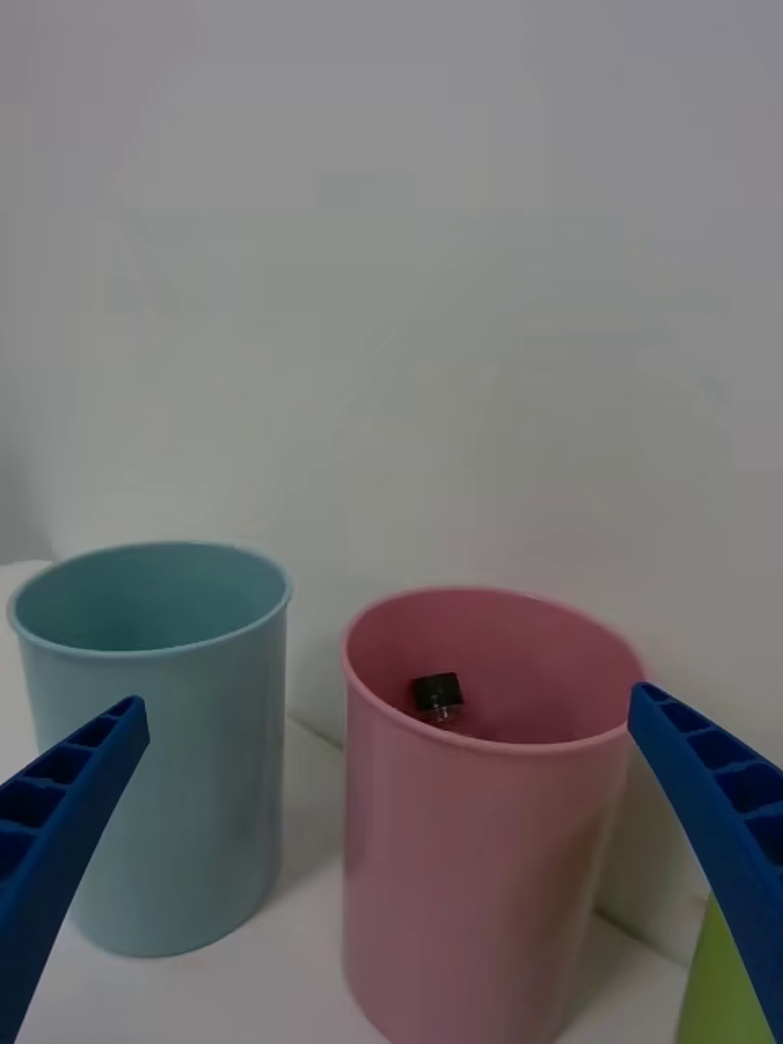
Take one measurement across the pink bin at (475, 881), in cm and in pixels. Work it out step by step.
Actual size ≈ 14.0 cm
Edges: (345, 816), (612, 816)
Size in pixels = 612 - 345 = 267 px
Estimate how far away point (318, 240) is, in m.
0.47
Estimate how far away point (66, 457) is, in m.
0.83
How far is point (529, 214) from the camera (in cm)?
36.8
